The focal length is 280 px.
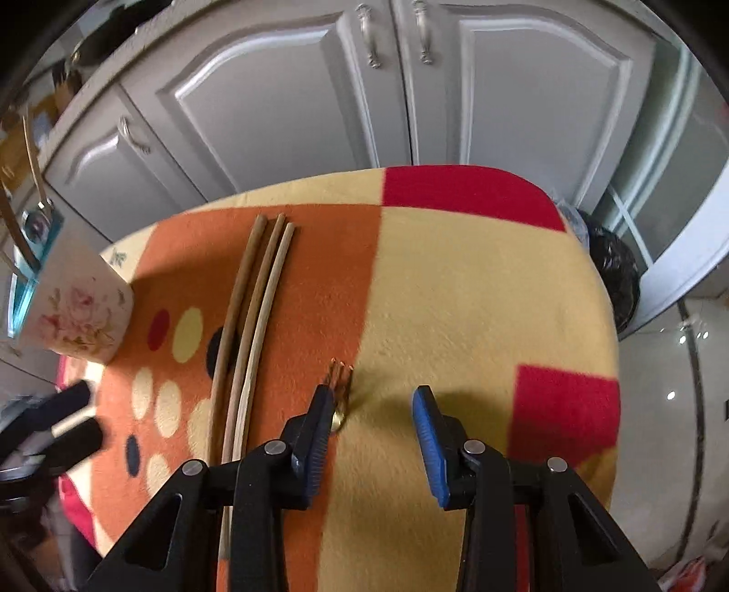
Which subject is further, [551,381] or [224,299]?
[224,299]

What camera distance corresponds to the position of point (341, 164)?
446mm

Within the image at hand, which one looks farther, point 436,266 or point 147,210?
point 147,210

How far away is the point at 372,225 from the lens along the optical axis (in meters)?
0.176

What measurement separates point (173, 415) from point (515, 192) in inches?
11.37

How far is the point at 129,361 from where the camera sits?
0.586ft

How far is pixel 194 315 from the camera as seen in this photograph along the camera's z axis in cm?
17.9

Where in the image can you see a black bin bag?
[613,269]

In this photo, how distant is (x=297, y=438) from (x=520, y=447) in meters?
0.103

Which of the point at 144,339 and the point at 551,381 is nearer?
the point at 551,381

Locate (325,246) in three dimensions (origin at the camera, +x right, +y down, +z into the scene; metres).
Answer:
(-0.027, -0.050, 0.176)

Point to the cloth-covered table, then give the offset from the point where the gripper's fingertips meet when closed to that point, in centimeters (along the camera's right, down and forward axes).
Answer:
[456,296], offset (4.7, -5.1, 1.8)

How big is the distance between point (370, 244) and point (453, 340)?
0.078 metres

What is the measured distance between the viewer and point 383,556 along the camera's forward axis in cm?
10.4

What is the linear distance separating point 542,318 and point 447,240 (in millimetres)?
73

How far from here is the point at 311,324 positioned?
15.8 centimetres

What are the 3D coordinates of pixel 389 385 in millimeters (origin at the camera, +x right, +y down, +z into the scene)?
(11, 31, 137)

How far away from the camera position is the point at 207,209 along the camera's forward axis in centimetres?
22.5

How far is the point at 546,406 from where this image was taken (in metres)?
0.116
